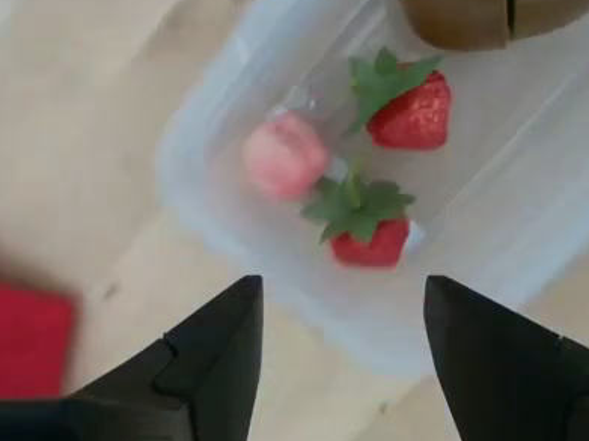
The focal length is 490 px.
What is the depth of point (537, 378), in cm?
6.5
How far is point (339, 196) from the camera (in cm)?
18.8
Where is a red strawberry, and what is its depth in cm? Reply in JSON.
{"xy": [375, 255], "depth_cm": 18.2}
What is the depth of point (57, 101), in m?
0.196
